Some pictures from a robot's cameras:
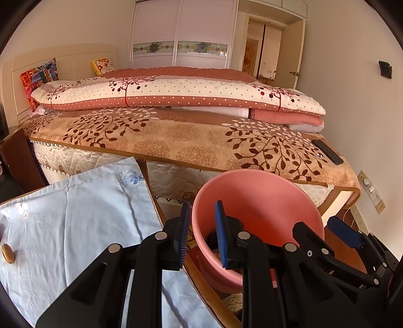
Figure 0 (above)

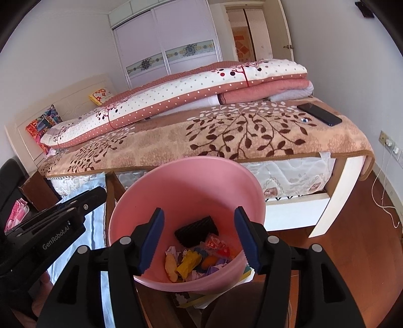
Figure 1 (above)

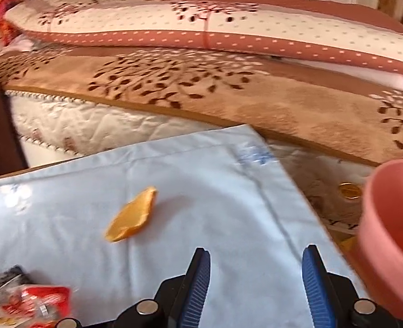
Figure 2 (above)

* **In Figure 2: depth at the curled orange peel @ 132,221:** 0.251 m
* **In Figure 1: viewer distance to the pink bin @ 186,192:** 0.313 m
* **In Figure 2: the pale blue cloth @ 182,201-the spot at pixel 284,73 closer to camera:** the pale blue cloth @ 182,201
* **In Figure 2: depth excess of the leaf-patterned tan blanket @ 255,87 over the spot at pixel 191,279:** 0.412 m
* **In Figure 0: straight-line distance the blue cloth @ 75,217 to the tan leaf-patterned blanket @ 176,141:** 0.305 m
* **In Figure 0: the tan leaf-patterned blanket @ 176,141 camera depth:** 0.407 m
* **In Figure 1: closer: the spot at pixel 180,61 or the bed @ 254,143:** the bed @ 254,143
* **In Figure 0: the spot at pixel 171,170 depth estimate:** 0.429 m
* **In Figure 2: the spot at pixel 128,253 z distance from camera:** 0.237 m
